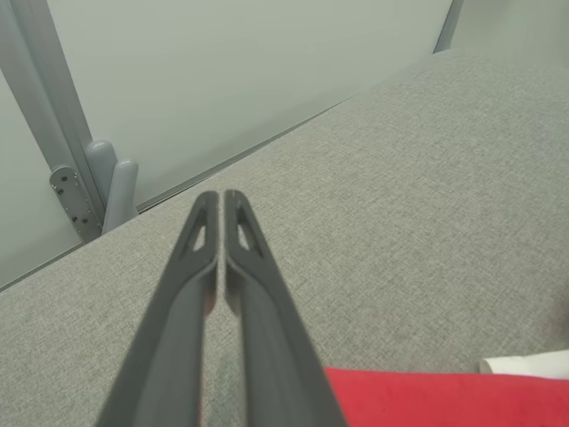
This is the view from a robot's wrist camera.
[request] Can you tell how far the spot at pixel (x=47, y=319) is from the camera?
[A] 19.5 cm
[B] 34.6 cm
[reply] A
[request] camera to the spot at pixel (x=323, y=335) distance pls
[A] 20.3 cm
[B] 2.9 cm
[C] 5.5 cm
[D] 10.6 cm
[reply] A
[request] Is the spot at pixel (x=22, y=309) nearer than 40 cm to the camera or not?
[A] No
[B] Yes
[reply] B
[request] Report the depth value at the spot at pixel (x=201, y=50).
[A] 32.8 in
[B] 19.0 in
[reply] B
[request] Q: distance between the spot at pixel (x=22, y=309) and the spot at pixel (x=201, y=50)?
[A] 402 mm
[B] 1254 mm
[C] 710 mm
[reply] A
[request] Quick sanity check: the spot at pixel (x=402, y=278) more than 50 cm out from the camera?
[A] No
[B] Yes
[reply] A
